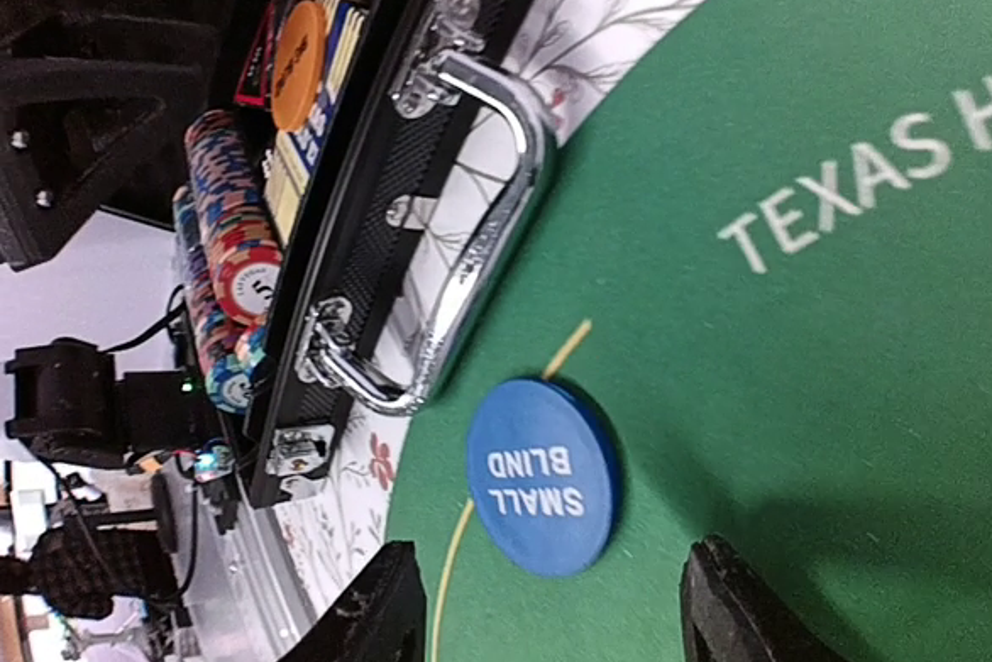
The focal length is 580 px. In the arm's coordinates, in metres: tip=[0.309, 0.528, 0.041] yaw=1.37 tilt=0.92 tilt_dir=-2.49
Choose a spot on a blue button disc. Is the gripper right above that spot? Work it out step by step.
Blue button disc: at (544, 473)
Where the gripper would land: (638, 529)
Offset right in the picture: about -0.024 m
Offset up in the picture: about 0.011 m
Picture right, in the arm's axes = (cos(yaw), sin(yaw)) = (cos(1.37), sin(1.37)) = (0.199, 0.980)
Picture up, in the arm's axes = (-sin(yaw), cos(yaw)) = (-0.980, 0.199)
Move = offset right * picture right + offset up * picture up = -0.024 * (0.199, 0.980) + 0.011 * (-0.980, 0.199) = (-0.016, -0.021) m
New position = tip + move = (0.309, 0.528) + (-0.016, -0.021) = (0.293, 0.507) m
Length of the move = sqrt((-0.016)^2 + (-0.021)^2) = 0.026 m
Lined up (within 0.02 m)? 0.026 >= 0.02, so no
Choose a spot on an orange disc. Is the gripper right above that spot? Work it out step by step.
Orange disc: at (302, 44)
Where the gripper would land: (638, 529)
Offset right in the picture: about -0.109 m
Offset up in the picture: about 0.143 m
Picture right, in the arm's axes = (cos(yaw), sin(yaw)) = (cos(1.37), sin(1.37)) = (0.199, 0.980)
Picture up, in the arm's axes = (-sin(yaw), cos(yaw)) = (-0.980, 0.199)
Move = offset right * picture right + offset up * picture up = -0.109 * (0.199, 0.980) + 0.143 * (-0.980, 0.199) = (-0.162, -0.078) m
New position = tip + move = (0.309, 0.528) + (-0.162, -0.078) = (0.147, 0.450) m
Length of the move = sqrt((-0.162)^2 + (-0.078)^2) = 0.180 m
Lined up (within 0.02 m)? 0.180 >= 0.02, so no
